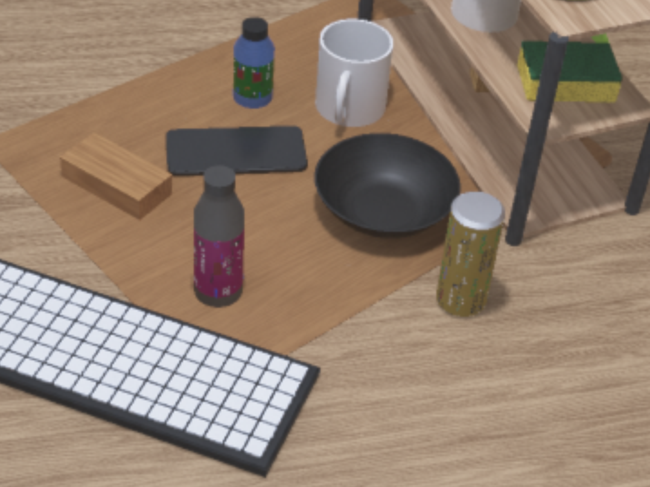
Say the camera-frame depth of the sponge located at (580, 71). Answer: 1.34 meters
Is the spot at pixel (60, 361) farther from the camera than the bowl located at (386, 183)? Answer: no
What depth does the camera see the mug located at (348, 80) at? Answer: 1.46 meters
